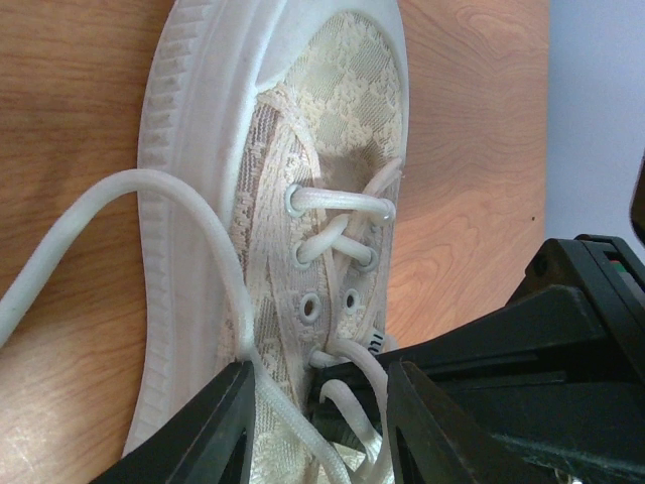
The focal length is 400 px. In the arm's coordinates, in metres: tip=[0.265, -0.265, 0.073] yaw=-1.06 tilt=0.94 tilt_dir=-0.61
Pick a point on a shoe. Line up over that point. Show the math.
Shoe: pixel (274, 118)
Going straight down, the gripper lands at: (281, 371)
Error right in the picture ≈ 0.000 m
Error up in the picture ≈ 0.066 m
Picture right, in the arm's axes = (cos(yaw), sin(yaw)) = (cos(-1.06), sin(-1.06)) = (0.489, -0.872)
Picture up, in the arm's axes = (-sin(yaw), cos(yaw)) = (0.872, 0.489)
Move = error right × picture right + error up × picture up = 0.000 × (0.489, -0.872) + 0.066 × (0.872, 0.489) = (0.058, 0.032) m
Goal = tip + move = (0.265, -0.265) + (0.058, 0.032) = (0.323, -0.233) m
Distance to move = √(0.058² + 0.032²) = 0.066 m
Lined up before moving (within 0.02 m)? 0.066 ≥ 0.02, so no
